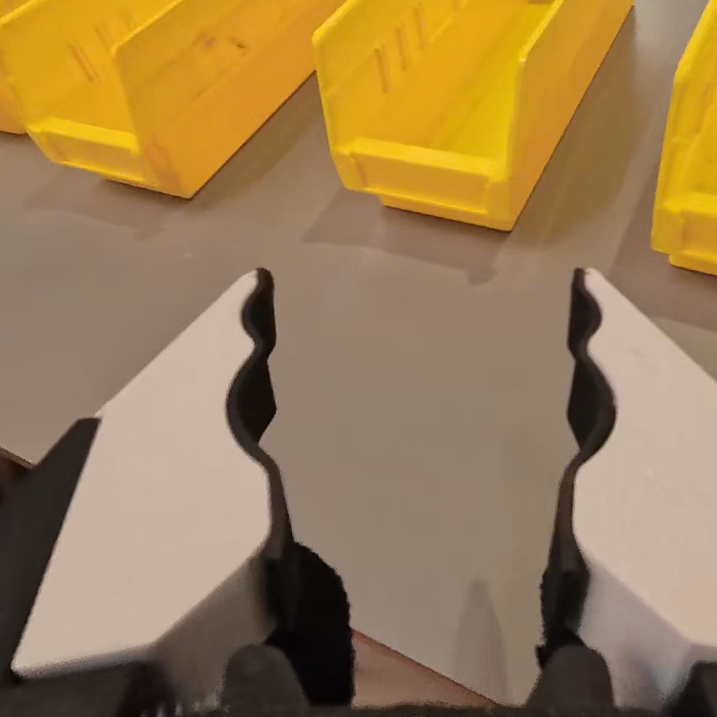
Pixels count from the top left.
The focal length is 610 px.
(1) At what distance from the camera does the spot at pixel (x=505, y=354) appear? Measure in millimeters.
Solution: 279
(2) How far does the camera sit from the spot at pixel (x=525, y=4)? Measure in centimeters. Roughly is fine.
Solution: 46
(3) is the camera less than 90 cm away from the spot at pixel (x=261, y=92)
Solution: yep
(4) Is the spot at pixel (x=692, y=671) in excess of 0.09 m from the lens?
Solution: nope
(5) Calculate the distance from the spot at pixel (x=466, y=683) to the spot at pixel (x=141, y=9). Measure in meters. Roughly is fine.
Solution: 0.45
